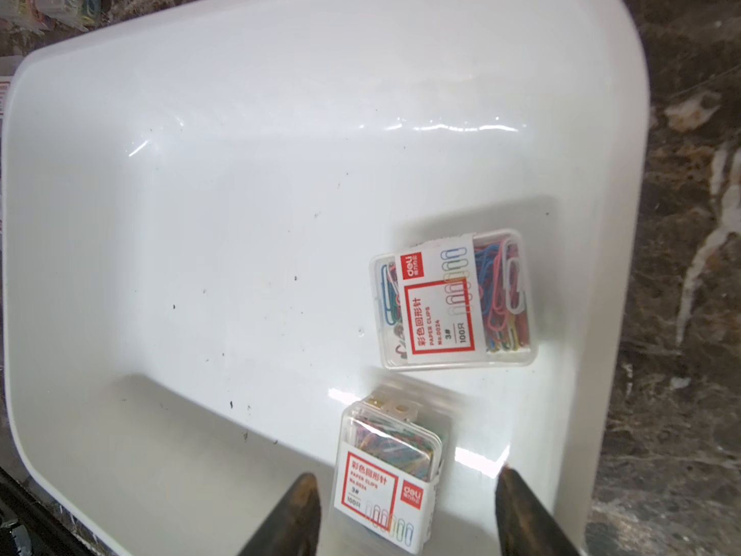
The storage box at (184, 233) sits 9.4 in from the gripper's fingertips.
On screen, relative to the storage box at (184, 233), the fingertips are lower.
